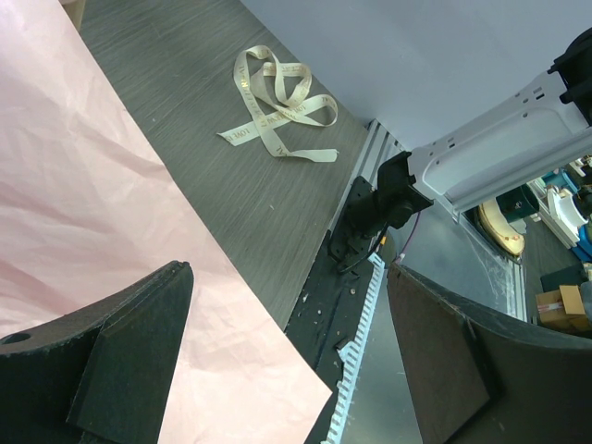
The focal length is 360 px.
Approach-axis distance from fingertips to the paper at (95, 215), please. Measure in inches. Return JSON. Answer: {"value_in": 4.2}
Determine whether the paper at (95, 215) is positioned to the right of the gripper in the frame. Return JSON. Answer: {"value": false}
